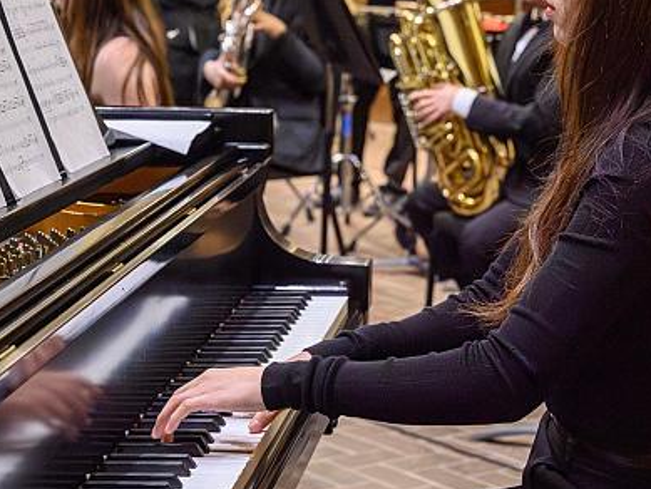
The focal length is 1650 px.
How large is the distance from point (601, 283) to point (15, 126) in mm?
957

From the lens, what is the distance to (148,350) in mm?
2326

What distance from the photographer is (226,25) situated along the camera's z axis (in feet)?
19.3

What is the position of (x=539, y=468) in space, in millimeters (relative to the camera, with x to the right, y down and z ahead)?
(261, 274, 2082)

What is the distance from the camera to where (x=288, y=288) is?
3093 mm

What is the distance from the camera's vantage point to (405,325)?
2.32 meters

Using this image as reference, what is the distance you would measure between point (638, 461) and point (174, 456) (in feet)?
1.85

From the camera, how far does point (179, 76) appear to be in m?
6.59

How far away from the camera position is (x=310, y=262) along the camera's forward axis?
311 cm

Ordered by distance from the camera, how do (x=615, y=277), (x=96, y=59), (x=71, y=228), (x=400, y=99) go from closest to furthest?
(x=615, y=277) < (x=71, y=228) < (x=96, y=59) < (x=400, y=99)

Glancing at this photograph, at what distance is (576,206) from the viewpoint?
192 cm

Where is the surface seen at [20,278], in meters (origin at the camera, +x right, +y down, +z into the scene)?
(-0.37, 0.04, 1.97)

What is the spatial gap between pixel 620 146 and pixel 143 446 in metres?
0.72

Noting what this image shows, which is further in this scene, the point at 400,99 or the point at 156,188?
the point at 400,99

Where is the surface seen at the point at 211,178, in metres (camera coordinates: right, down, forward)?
(-0.20, -0.12, 2.91)

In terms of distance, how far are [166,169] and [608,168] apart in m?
1.31

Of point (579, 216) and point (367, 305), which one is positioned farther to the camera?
point (367, 305)

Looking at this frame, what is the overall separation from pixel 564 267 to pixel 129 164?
1092 millimetres

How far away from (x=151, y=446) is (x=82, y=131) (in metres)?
0.70

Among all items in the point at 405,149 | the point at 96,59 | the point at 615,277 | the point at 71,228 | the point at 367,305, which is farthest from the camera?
the point at 405,149

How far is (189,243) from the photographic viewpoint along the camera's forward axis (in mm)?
2546

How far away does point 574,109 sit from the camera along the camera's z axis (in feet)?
6.59

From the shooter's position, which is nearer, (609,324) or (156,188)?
(609,324)
